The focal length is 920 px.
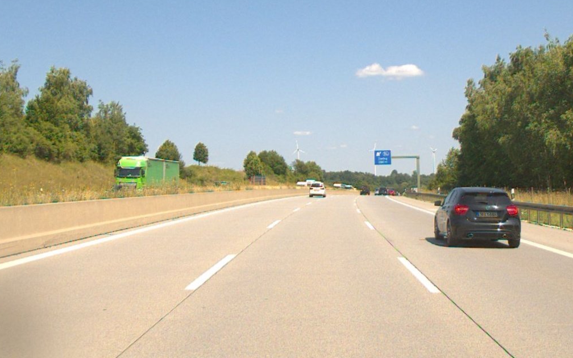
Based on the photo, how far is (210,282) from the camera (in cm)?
1397

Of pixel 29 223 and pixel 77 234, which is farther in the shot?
pixel 77 234

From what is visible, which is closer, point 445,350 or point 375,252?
point 445,350

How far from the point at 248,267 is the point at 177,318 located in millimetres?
6047

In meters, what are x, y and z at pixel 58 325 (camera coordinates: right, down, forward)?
(-2.35, 1.44, 9.67)

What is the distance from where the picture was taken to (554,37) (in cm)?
7661

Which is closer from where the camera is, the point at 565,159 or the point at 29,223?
the point at 29,223

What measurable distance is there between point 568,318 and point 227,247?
11.7m

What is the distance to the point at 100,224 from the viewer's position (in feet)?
83.6

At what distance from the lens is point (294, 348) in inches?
336

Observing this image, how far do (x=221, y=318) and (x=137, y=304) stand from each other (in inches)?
59.4

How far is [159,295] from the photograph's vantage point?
1220cm

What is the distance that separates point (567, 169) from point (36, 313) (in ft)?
229

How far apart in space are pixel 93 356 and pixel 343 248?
1352 centimetres

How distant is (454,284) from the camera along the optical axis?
13.8 meters

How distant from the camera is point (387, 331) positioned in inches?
378

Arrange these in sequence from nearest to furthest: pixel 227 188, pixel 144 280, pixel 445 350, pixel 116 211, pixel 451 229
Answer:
pixel 445 350
pixel 144 280
pixel 451 229
pixel 116 211
pixel 227 188

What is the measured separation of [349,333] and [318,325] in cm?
55

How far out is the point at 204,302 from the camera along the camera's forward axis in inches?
458

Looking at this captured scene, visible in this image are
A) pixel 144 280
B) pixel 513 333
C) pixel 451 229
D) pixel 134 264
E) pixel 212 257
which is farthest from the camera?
pixel 451 229

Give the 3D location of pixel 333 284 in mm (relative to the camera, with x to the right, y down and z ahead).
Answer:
(697, 1504, 13626)

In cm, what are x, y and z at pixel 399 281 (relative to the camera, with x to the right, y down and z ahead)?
(175, 151, 1419)

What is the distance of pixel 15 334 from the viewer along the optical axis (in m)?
9.21
